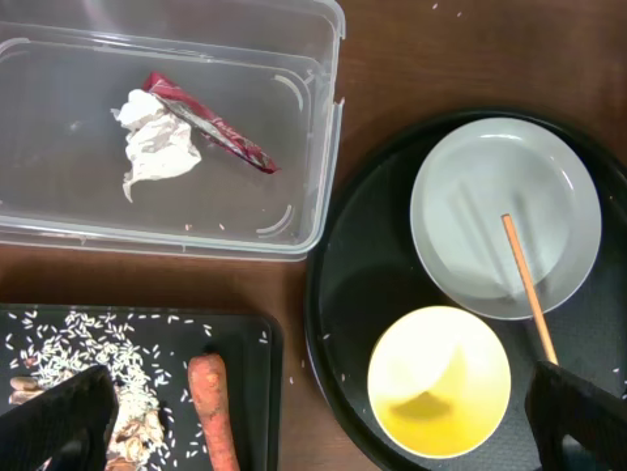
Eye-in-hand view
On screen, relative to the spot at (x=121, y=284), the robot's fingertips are lower.
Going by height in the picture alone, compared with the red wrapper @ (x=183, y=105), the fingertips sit lower.
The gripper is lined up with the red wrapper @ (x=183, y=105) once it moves 11.7 cm left and 1.5 cm up.
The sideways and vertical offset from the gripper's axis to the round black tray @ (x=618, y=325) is 28.9 cm right and 18.8 cm down.
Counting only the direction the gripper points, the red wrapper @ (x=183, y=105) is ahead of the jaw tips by 29.1 cm.
